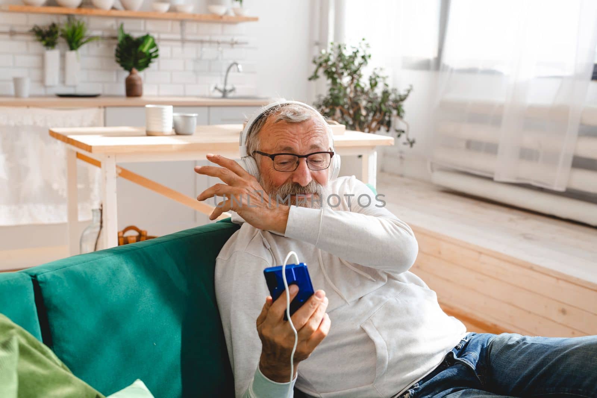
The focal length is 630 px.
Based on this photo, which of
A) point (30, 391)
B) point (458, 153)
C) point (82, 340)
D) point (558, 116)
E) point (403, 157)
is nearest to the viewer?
point (30, 391)

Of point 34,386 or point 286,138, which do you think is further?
point 286,138

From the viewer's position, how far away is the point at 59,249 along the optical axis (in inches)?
175

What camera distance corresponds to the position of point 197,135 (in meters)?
2.83

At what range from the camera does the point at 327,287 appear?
1.57 metres

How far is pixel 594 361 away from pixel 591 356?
1 centimetres

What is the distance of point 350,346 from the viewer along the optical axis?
151 cm

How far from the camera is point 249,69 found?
558cm

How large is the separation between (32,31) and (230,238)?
12.2ft

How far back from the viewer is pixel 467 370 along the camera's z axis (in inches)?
62.2

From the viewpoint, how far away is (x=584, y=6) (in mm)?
3568

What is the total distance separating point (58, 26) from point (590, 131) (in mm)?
3751

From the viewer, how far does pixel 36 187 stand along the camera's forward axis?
4.16 metres

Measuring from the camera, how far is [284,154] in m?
1.68

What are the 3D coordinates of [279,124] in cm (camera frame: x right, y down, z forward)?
(-5, -20, 172)

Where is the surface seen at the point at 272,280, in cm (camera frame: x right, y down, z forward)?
(-5, 15, 119)

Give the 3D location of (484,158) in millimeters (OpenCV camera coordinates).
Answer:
(1269, -277, 4289)

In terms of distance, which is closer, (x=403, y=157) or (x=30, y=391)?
(x=30, y=391)

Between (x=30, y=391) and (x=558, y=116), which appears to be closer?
(x=30, y=391)

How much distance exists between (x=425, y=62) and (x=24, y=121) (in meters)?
3.02

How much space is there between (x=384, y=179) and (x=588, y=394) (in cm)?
399

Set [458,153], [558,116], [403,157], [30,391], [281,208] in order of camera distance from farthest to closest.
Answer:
[403,157]
[458,153]
[558,116]
[281,208]
[30,391]

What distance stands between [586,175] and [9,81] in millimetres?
3992
